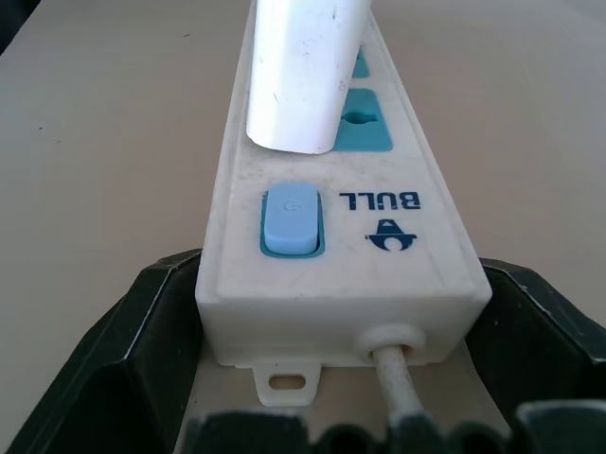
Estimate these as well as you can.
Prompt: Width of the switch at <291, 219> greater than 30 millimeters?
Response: No

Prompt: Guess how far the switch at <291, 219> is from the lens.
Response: 0.077 meters

